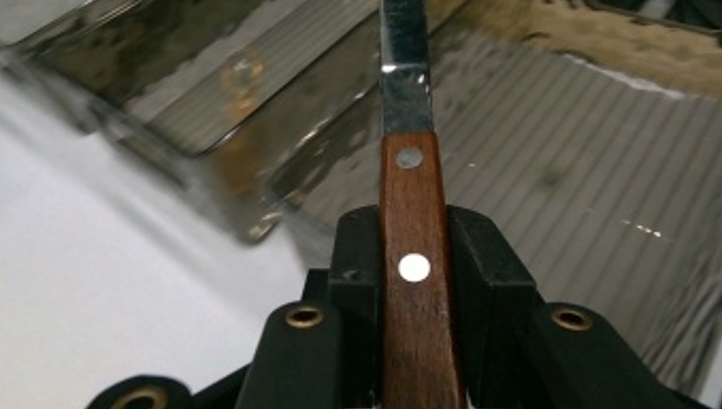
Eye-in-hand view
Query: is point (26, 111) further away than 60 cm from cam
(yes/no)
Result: No
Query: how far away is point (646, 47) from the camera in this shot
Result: About 30.2 cm
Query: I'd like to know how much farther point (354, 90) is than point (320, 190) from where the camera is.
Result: About 5.3 cm
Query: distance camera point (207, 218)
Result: About 27.2 cm
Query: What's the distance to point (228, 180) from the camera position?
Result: About 22.1 cm
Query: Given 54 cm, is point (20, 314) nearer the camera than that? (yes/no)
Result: Yes
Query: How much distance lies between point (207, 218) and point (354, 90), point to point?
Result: About 11.4 cm
